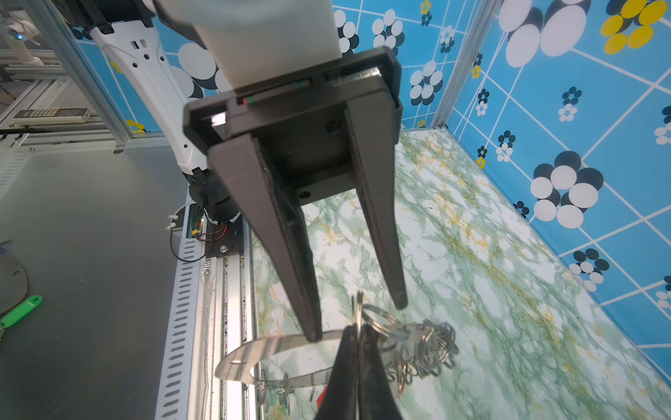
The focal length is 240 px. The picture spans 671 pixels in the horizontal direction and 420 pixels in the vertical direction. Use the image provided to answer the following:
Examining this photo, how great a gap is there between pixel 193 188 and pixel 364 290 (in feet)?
1.292

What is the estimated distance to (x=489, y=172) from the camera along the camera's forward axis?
2.633ft

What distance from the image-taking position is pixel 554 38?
0.591 meters

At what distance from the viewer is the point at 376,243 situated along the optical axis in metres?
0.106

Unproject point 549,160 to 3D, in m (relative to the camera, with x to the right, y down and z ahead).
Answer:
(0.521, -0.107, 0.631)

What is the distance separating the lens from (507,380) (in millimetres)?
445

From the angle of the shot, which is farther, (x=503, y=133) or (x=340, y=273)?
(x=503, y=133)

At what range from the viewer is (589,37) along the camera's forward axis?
528 mm

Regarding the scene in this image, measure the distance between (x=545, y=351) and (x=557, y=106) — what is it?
0.547m

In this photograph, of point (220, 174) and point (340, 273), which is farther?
point (340, 273)

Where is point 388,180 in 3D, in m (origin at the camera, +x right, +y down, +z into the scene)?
(0.015, -0.010, 0.106)

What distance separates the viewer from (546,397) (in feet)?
1.426

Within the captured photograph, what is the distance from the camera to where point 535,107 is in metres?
0.650

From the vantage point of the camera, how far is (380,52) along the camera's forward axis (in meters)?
0.111

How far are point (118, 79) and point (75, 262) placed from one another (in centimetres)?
38.9

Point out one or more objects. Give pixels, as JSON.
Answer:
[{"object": "keyring", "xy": [280, 345]}]

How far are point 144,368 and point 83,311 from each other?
16.6cm
